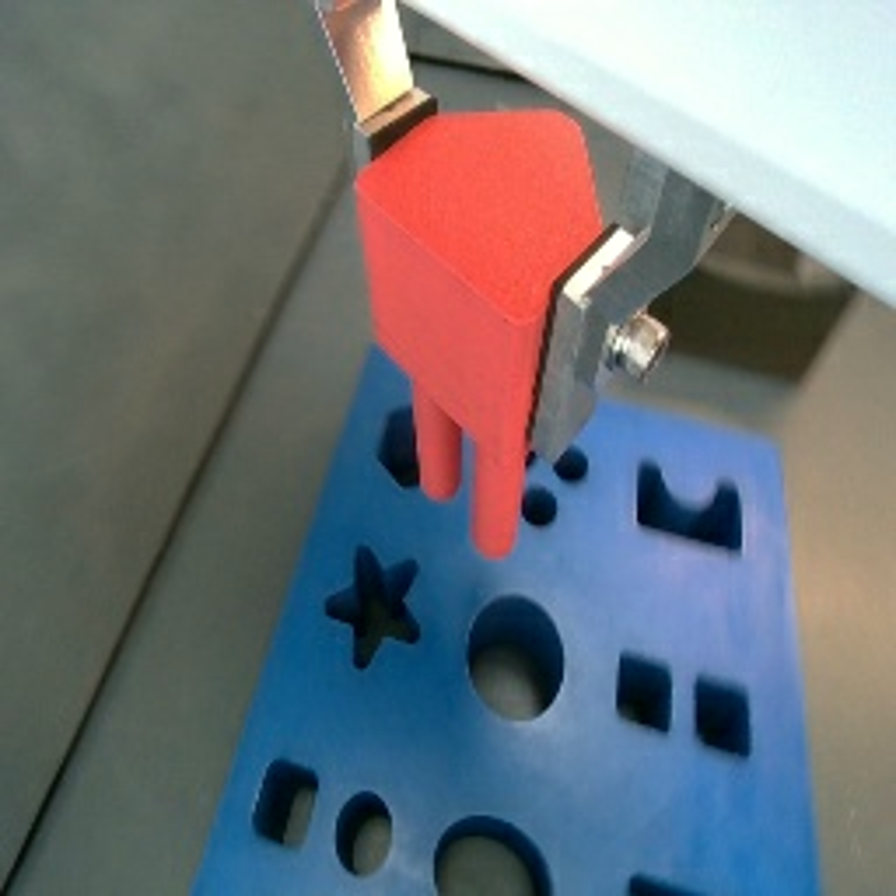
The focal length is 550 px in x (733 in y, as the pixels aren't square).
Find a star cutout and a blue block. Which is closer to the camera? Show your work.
Star cutout: at (376, 607), depth: about 30.3 cm
Blue block: at (645, 589), depth: about 25.4 cm
Depths: 25.4 < 30.3
Closer: blue block
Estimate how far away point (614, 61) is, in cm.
7.1
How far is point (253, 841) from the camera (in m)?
0.21
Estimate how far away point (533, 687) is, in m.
0.28
